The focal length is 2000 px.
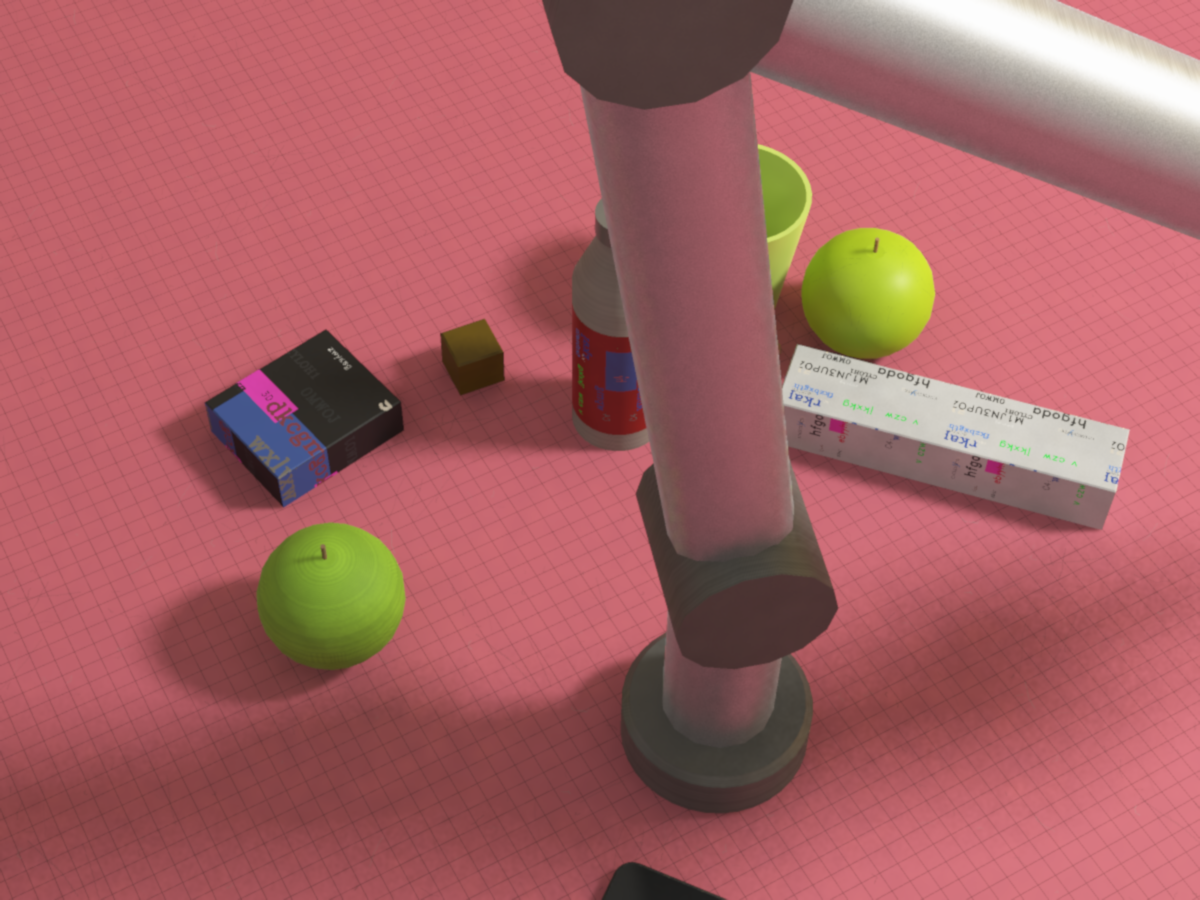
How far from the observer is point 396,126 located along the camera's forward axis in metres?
1.301

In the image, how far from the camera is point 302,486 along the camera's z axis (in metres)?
1.112

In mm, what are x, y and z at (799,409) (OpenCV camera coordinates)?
(111, -23, 1115)

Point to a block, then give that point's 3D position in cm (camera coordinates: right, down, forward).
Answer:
[472,356], at (-7.3, -5.4, 114.6)

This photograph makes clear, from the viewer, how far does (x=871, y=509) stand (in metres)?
1.118

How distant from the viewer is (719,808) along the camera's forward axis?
993 mm

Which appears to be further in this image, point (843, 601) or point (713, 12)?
point (843, 601)

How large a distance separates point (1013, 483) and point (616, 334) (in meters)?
0.238

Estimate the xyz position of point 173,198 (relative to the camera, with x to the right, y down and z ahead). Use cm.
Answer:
(-26.9, -15.9, 125.9)

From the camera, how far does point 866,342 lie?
1.145 m

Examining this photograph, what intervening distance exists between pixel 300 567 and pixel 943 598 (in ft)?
1.137

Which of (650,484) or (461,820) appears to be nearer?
(650,484)

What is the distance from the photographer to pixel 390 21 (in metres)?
1.364

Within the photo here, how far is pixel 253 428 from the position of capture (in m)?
1.112

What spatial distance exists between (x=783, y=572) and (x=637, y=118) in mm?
269

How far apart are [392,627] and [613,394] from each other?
18.3cm

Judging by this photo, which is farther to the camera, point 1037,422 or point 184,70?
point 184,70

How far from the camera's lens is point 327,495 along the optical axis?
111.9cm
